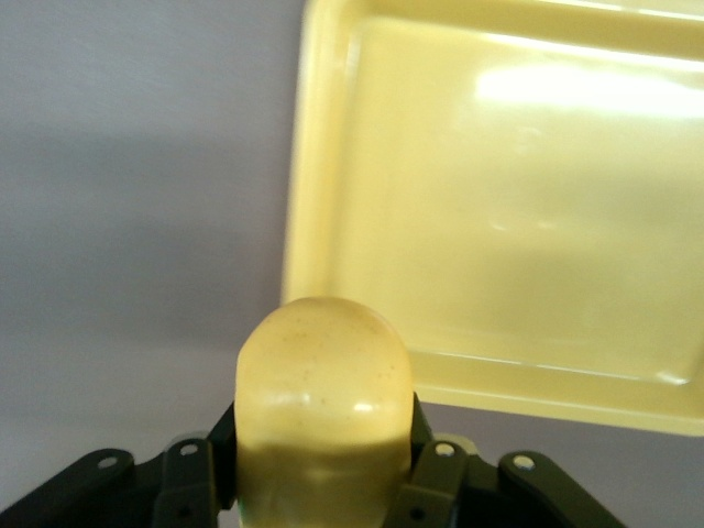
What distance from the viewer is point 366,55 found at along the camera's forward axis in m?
0.259

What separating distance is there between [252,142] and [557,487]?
254 millimetres

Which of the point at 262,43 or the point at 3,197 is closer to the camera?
the point at 262,43

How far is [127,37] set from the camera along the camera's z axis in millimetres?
266

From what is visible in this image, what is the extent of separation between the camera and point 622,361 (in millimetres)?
312

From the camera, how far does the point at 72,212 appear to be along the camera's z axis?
0.307 m

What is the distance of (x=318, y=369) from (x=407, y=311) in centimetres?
19.9

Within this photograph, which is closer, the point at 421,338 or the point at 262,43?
the point at 262,43

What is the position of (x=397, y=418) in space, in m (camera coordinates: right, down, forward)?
(0.012, 0.043, 0.121)

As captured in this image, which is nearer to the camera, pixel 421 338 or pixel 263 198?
pixel 263 198

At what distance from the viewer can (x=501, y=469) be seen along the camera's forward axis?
4.33 inches

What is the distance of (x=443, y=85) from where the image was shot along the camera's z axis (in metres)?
0.261

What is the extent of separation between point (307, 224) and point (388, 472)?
0.186m

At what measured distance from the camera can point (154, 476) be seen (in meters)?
0.108

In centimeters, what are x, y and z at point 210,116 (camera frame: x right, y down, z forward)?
(-9.5, -10.0, 27.7)

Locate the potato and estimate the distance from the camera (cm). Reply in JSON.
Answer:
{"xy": [325, 408], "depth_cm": 11.4}

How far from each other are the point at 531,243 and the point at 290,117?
18.2cm

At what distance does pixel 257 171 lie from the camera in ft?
0.939
